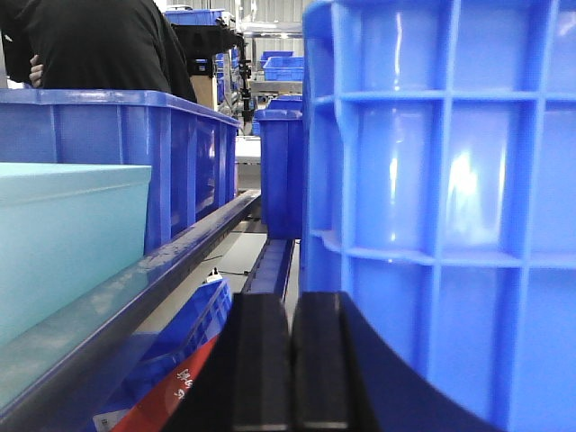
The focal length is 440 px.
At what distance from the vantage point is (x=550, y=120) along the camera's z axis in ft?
0.574

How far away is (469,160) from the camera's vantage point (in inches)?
7.49

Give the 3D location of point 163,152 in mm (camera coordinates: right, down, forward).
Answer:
(-125, -49, 448)

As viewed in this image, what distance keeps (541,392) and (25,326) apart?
0.897 ft

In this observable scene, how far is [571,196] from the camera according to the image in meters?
0.178

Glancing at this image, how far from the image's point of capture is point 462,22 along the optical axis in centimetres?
17.1

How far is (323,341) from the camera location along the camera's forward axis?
92mm

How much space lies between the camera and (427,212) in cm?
19.1

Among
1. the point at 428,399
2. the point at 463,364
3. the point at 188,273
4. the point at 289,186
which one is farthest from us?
the point at 289,186

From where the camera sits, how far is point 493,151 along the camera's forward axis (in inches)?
7.35

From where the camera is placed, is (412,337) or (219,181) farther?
(219,181)

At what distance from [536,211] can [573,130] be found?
35 mm

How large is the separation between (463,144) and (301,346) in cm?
13.0

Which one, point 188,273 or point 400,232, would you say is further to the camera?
point 188,273

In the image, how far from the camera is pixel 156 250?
1.409ft

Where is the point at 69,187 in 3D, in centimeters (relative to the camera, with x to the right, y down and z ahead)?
(-14.4, -0.9, 29.6)

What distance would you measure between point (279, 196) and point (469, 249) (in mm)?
462
